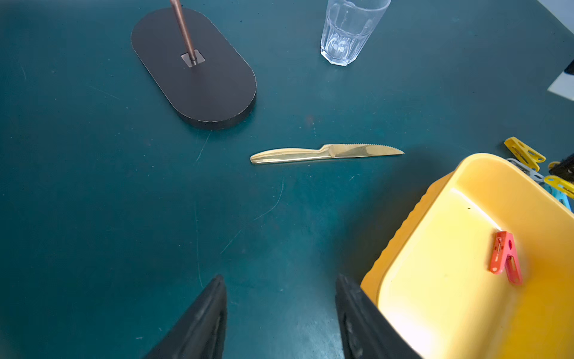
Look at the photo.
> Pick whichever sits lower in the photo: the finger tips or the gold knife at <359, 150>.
the finger tips
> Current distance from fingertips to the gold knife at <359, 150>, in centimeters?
23.0
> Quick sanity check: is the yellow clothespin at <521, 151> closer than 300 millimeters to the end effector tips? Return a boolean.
false
